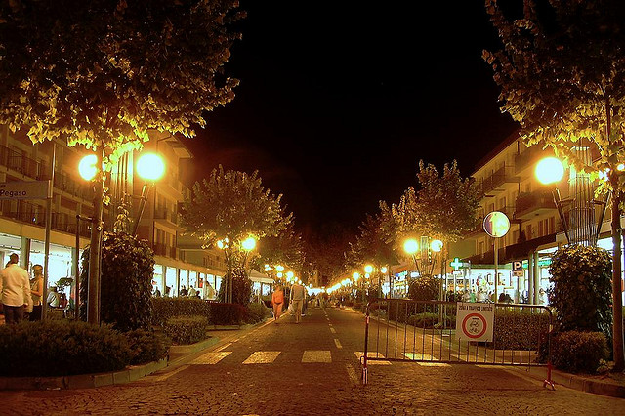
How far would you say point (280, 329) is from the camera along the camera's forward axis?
24.0m

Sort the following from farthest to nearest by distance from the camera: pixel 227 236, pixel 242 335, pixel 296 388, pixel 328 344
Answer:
pixel 227 236
pixel 242 335
pixel 328 344
pixel 296 388

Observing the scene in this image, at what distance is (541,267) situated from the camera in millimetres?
35906

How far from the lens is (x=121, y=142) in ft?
37.4

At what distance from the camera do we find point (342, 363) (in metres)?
12.6

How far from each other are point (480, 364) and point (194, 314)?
37.2ft

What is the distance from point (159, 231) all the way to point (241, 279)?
31.6m

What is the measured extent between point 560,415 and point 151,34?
25.9ft

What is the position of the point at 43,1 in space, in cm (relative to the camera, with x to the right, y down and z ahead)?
(-368, -283, 912)

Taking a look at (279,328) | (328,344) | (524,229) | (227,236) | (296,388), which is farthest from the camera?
(524,229)

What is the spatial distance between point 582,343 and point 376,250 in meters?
36.1

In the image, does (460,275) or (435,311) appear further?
(460,275)

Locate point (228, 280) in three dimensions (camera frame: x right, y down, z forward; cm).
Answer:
(-345, 298, 2727)

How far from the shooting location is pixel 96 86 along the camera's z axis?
10344mm

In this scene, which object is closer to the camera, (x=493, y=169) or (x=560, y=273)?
(x=560, y=273)

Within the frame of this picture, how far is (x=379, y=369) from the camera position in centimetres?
1177

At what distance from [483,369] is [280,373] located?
3916 mm

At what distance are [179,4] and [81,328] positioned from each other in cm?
512

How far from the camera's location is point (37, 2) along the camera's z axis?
9.12 metres

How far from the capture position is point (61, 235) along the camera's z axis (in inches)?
1486

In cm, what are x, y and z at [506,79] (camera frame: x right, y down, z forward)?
(335, -222, 1152)

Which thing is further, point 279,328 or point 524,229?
point 524,229

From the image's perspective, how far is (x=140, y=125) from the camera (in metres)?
11.2
